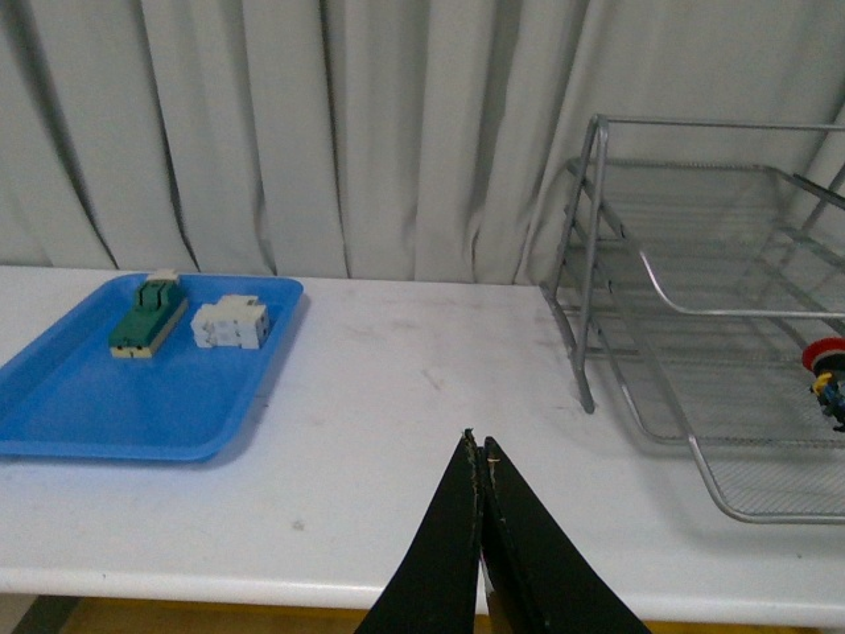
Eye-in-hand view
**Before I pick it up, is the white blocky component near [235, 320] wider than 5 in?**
nope

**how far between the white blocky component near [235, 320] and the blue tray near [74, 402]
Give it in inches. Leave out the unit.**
7.1

